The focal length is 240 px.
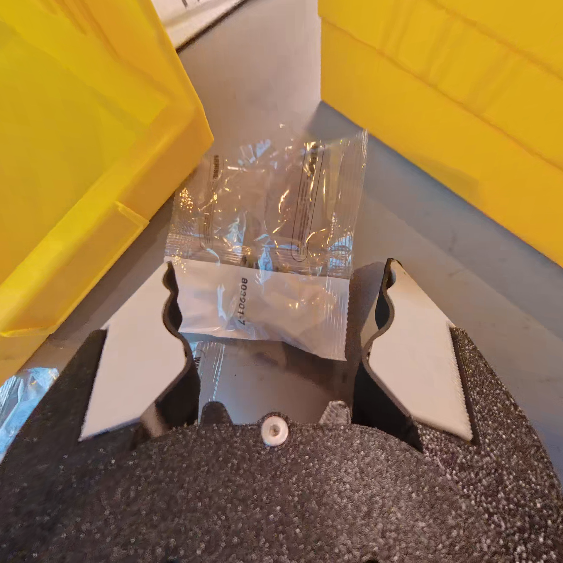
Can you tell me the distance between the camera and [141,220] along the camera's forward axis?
129 mm

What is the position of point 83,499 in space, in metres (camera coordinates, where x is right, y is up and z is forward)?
(-0.038, -0.042, 0.045)

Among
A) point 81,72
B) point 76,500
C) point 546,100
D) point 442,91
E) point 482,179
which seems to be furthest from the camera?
point 81,72

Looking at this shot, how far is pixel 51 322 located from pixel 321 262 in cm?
15.2

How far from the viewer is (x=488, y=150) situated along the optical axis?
0.382ft

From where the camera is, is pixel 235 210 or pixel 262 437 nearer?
pixel 262 437

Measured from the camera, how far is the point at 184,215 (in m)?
0.163

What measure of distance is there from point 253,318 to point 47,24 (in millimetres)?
215

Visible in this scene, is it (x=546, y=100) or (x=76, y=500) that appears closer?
(x=76, y=500)

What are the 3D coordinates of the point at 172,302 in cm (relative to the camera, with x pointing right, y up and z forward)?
(-4.5, -0.9, 9.6)

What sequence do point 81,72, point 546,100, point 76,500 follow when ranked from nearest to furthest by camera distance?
point 76,500 < point 546,100 < point 81,72

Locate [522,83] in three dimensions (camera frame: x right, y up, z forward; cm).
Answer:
(8.9, 7.3, 8.7)

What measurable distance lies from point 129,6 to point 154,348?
0.124 meters

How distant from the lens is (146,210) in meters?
0.133

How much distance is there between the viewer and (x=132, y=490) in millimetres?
43

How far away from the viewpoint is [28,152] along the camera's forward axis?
17.3 centimetres

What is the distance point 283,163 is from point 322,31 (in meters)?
0.067

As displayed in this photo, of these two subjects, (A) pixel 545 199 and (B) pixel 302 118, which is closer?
(A) pixel 545 199

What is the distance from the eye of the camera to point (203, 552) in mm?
37

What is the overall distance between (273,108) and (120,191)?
12.5 cm

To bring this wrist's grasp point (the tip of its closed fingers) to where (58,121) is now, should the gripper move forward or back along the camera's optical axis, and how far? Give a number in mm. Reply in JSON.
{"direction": "forward", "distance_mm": 23}

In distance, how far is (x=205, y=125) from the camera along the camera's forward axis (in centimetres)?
12.7

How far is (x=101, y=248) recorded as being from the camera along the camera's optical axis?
0.122 m

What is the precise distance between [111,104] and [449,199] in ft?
0.817

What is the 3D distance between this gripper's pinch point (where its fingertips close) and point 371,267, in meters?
0.058

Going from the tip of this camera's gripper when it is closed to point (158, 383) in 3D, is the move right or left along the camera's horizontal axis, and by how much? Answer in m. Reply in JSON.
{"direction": "left", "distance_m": 0.034}

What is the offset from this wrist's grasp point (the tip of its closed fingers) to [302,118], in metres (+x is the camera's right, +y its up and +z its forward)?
(0.015, 0.103, 0.017)
